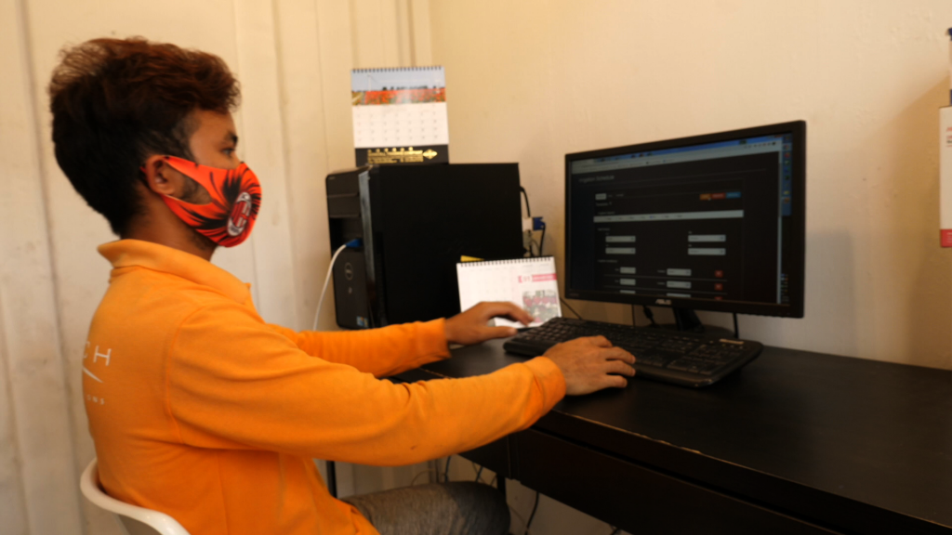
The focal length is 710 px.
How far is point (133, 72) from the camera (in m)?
0.80
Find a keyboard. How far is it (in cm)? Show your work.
Pixel: (647, 348)
Opposite edges: (507, 341), (754, 358)
Size in pixels = sqrt((754 - 507)^2 + (358 - 341)^2) = 248 px
Actual size: about 33.4 cm
Depth = focal length * actual size / size in pixels = 710 * 33.4 / 248 = 95.6 cm
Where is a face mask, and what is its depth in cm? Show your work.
Pixel: (223, 202)
Opposite edges: (165, 160), (253, 225)
Size in pixels = sqrt((253 - 165)^2 + (225 - 160)^2) = 109 px
Actual size: about 13.7 cm
Depth = focal length * actual size / size in pixels = 710 * 13.7 / 109 = 89.2 cm
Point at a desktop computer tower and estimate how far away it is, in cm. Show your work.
Pixel: (416, 236)
Opposite edges: (334, 281), (517, 179)
Size in pixels = sqrt((517 - 334)^2 + (281 - 179)^2) = 210 px
Actual size: about 39.5 cm
Depth = focal length * actual size / size in pixels = 710 * 39.5 / 210 = 133.5 cm
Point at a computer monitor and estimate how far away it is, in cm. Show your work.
Pixel: (691, 222)
Opposite edges: (565, 231), (803, 215)
Size in pixels = sqrt((803 - 565)^2 + (231 - 215)^2) = 239 px
Actual size: about 35.5 cm
Depth = focal length * actual size / size in pixels = 710 * 35.5 / 239 = 105.5 cm
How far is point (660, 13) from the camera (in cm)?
126.3
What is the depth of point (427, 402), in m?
0.78
